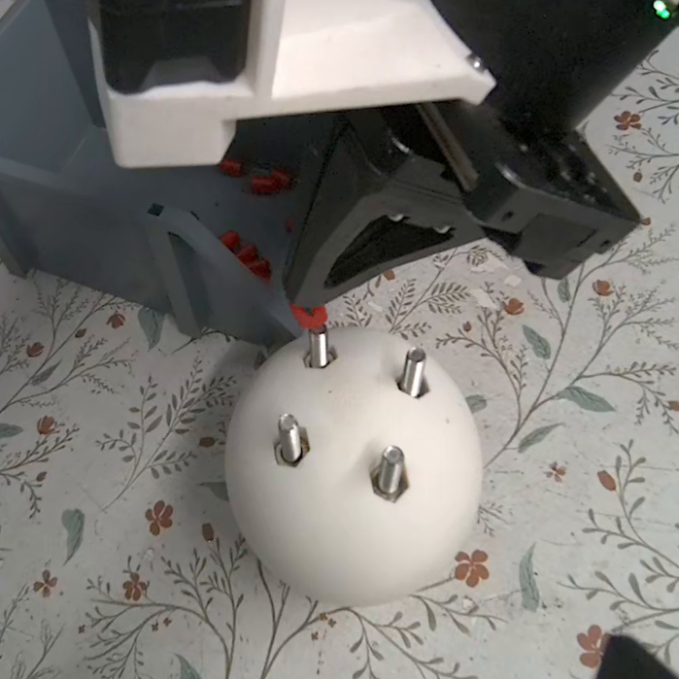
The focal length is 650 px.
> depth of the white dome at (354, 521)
I'd estimate 25.5 cm.
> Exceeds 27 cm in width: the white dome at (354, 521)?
No
